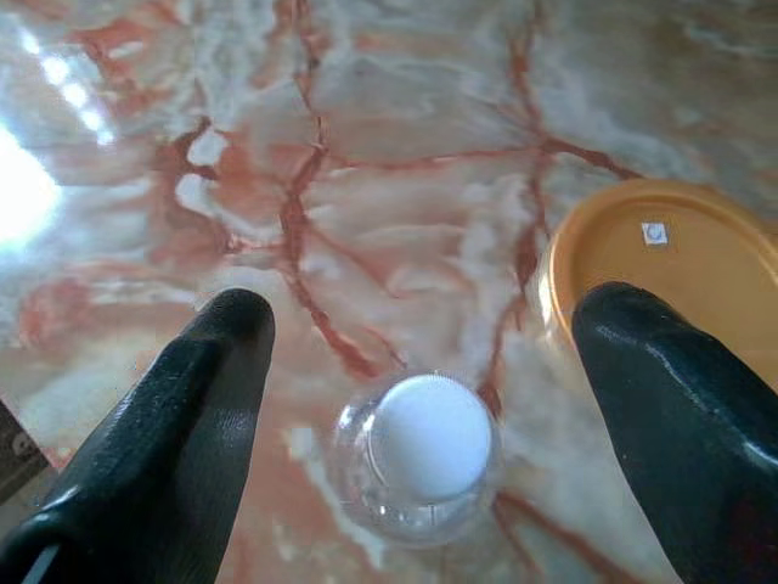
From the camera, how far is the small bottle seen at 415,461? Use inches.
4.4 in.
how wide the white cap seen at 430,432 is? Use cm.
2.9 cm.
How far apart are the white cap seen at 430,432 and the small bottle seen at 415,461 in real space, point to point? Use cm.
0.8 cm.
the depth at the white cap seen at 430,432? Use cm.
11.6 cm.
